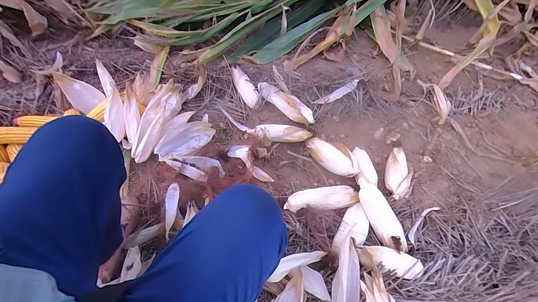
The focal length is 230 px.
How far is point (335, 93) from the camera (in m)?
0.97
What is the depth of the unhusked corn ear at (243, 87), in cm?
92.7
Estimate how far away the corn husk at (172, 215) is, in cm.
68.5
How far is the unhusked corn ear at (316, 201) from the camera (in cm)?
71.1
